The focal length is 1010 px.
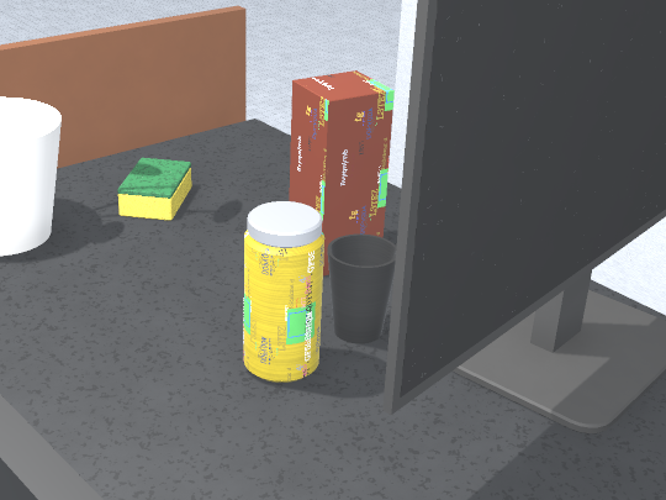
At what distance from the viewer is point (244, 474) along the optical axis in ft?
2.63

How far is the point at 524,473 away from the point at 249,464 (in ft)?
0.73

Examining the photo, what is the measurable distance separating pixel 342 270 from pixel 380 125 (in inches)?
7.39

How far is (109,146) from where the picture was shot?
139.5 cm

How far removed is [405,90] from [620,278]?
1.585ft

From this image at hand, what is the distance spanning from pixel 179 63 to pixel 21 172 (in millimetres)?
425

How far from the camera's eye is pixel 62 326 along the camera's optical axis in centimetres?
98.0

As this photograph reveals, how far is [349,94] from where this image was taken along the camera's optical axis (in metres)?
1.02

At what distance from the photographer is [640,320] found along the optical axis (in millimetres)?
1019

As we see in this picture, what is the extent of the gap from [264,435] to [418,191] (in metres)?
0.30

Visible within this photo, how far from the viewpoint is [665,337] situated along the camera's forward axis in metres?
0.99

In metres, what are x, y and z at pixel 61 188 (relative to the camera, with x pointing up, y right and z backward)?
(0.076, -0.336, -1.257)

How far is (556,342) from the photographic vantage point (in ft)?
3.14

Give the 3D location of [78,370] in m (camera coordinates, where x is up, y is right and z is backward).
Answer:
(-0.109, -0.230, -0.917)

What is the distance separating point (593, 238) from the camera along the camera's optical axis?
91.3cm

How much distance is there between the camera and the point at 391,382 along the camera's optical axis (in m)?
0.72

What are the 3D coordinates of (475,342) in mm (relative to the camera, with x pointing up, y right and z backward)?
(-73, 112, -794)
